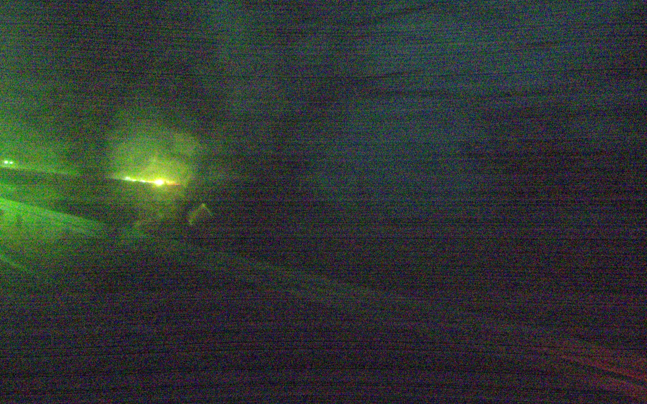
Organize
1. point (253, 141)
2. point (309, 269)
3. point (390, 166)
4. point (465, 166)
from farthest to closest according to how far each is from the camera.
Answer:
point (309, 269) > point (253, 141) > point (390, 166) > point (465, 166)

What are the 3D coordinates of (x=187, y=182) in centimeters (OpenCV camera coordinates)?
(-380, -76, 921)

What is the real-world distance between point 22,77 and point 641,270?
18854 millimetres

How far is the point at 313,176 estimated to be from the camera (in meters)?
7.55

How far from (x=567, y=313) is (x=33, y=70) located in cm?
2358

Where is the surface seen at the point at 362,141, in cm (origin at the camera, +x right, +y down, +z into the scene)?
(100, -179, 890)

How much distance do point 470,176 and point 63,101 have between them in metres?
14.3

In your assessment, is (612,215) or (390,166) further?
(390,166)

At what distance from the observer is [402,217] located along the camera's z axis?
17.5ft

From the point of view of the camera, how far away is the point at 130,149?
42.5 ft

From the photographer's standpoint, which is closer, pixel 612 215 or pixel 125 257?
pixel 612 215

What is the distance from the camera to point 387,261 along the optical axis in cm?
2522

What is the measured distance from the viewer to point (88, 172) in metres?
12.3

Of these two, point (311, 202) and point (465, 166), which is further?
point (311, 202)

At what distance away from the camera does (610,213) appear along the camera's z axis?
11.6 feet

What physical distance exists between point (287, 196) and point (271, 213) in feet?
4.48

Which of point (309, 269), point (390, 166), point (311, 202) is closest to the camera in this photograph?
point (390, 166)

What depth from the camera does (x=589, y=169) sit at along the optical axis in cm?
418

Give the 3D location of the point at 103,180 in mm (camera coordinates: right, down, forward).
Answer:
(-7180, -951, 10793)

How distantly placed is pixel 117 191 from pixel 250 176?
692 cm

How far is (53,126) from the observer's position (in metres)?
12.2

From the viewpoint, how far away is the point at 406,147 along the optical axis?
279 inches

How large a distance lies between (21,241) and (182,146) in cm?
398
